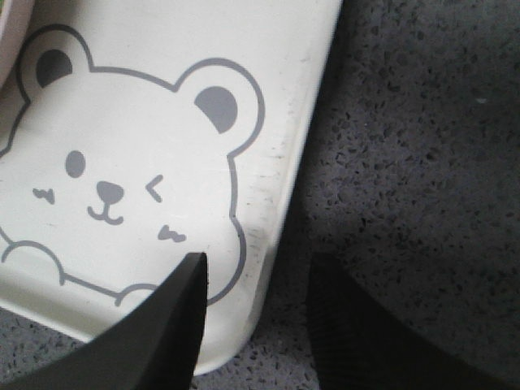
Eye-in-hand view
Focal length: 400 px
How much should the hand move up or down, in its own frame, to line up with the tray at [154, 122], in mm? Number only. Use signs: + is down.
-38

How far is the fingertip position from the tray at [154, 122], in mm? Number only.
70

